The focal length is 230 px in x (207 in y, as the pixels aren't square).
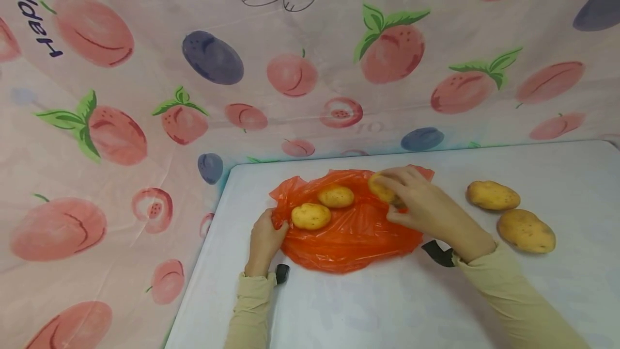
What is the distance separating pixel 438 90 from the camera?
0.46m

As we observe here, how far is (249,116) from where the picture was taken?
1.794 ft

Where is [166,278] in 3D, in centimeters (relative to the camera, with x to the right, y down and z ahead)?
(-28.8, 23.1, 47.0)

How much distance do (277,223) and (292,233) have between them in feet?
0.14

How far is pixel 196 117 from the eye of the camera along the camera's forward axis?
0.56 metres

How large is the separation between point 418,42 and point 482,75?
0.15 meters

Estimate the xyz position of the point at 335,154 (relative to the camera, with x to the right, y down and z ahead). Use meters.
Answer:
(0.079, -0.070, 0.687)

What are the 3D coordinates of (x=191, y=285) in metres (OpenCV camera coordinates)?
(-0.265, 0.275, 0.526)

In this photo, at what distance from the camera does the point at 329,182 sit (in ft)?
1.75

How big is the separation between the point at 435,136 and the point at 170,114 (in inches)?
24.86

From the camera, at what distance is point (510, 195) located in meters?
0.47

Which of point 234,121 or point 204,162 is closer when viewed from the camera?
point 234,121

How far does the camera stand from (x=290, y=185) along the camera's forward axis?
559 mm

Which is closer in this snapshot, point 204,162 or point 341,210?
point 341,210

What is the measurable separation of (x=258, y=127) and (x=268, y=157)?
14.2cm

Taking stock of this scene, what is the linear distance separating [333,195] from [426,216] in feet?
0.80

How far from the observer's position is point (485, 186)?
48.9 centimetres

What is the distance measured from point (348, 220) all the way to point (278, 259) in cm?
18.8

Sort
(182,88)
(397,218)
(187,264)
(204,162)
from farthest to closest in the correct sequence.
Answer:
(204,162) > (187,264) > (182,88) > (397,218)

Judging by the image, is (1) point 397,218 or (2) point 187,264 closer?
(1) point 397,218

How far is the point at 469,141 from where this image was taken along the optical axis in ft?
1.96

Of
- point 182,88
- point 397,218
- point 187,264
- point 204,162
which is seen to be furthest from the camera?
point 204,162

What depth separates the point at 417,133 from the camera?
57.8 cm
